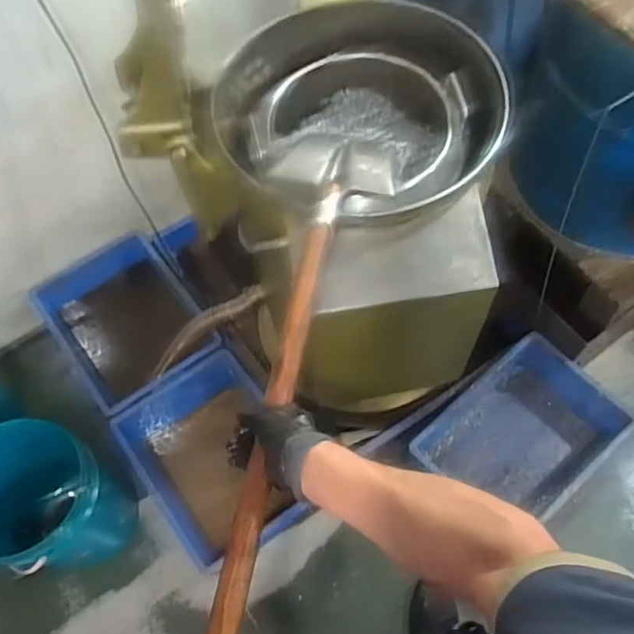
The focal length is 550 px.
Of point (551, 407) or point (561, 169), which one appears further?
point (551, 407)

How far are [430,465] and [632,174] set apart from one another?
31.00 inches

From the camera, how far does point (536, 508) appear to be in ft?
4.354

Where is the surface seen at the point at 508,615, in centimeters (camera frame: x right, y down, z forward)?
(11.8, 18.4, 30.4)

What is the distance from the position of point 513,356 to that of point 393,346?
56.3 cm

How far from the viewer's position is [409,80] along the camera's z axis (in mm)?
1133

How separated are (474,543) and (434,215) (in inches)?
21.68

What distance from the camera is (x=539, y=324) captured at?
1406 mm

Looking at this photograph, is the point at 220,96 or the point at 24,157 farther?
the point at 24,157

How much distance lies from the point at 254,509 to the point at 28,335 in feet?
4.387

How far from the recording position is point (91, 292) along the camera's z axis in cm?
176.4

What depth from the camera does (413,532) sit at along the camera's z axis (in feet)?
1.411

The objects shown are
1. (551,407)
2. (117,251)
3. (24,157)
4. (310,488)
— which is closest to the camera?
(310,488)

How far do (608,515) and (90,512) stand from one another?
1.269m

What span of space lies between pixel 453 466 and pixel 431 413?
164 mm

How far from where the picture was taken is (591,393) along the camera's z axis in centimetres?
132.9

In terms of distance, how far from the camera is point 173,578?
4.405 feet

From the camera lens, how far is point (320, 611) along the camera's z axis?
1.233 metres

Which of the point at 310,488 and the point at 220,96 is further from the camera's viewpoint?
the point at 220,96

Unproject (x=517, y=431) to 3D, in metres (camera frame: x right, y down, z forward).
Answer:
(0.543, 0.316, 1.419)

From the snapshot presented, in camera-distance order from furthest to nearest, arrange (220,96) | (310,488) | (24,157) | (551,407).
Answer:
(551,407) → (24,157) → (220,96) → (310,488)

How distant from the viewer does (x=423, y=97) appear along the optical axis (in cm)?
113.2

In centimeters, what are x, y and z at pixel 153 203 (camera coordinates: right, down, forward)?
(-48.0, -31.3, 177.6)
